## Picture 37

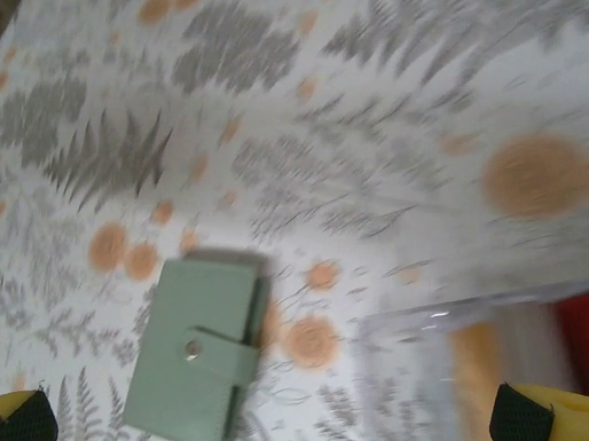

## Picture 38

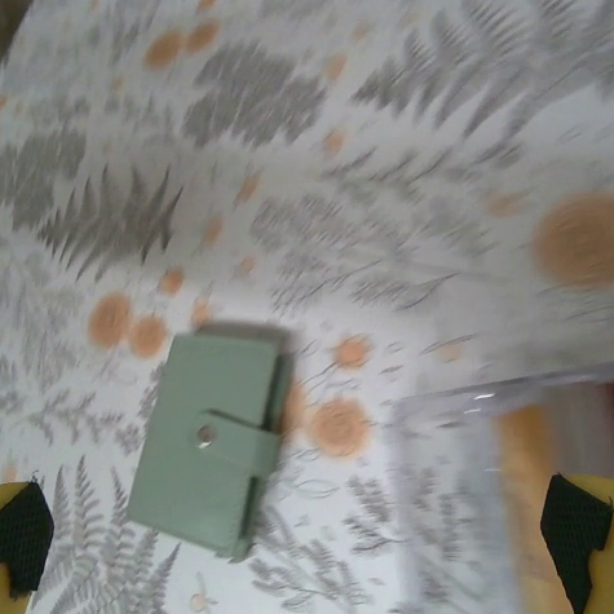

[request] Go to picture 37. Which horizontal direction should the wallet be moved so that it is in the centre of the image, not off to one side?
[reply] right
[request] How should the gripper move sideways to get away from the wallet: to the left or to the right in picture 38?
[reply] right
